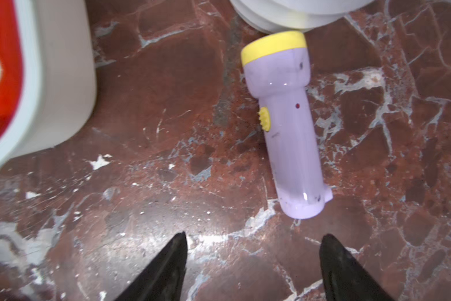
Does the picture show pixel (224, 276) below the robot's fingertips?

Yes.

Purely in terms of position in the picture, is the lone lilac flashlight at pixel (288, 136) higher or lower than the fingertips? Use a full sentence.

In the picture, the lone lilac flashlight at pixel (288, 136) appears higher than the fingertips.

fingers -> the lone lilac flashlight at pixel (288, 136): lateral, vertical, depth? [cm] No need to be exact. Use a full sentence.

The three-part move needed to put the fingertips on the lone lilac flashlight at pixel (288, 136) is 2 cm right, 2 cm up and 6 cm forward.

